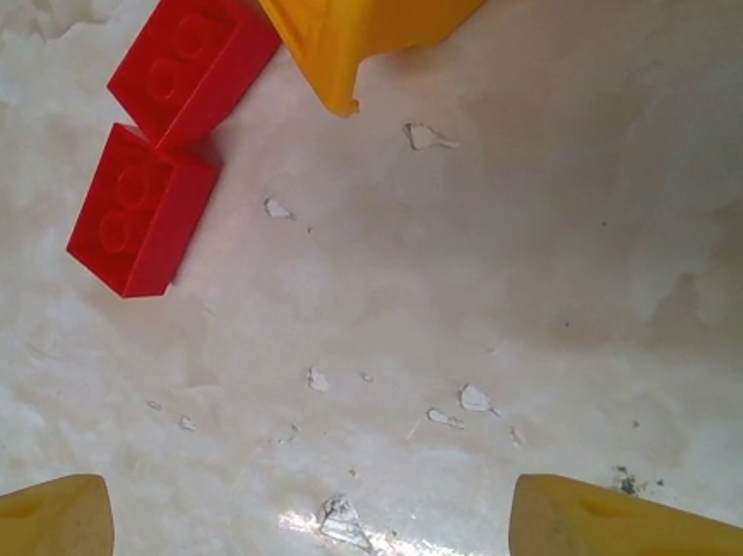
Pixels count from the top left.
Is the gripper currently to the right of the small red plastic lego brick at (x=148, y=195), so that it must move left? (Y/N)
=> Y
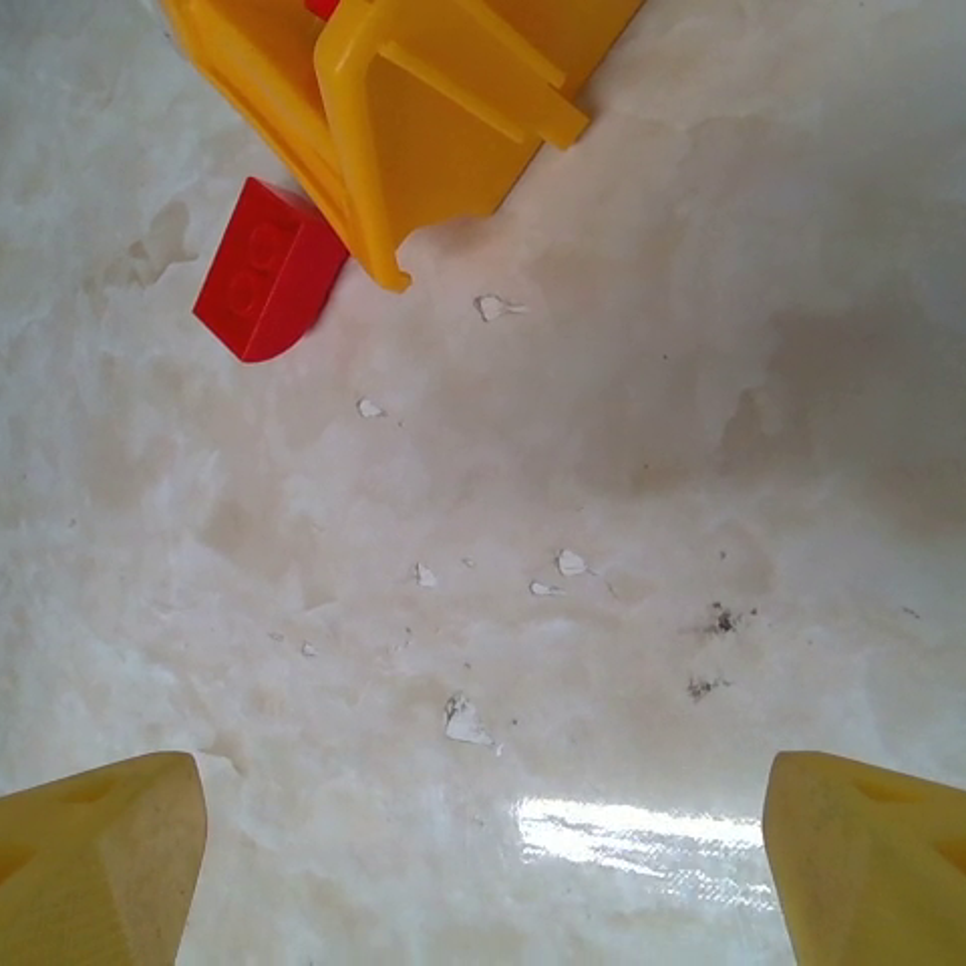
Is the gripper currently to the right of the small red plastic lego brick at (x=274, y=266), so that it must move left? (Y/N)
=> Y
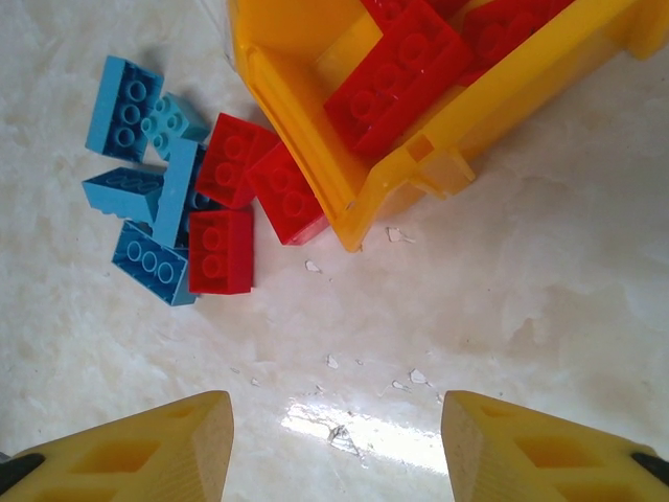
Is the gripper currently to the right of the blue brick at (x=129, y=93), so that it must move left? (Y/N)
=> Y
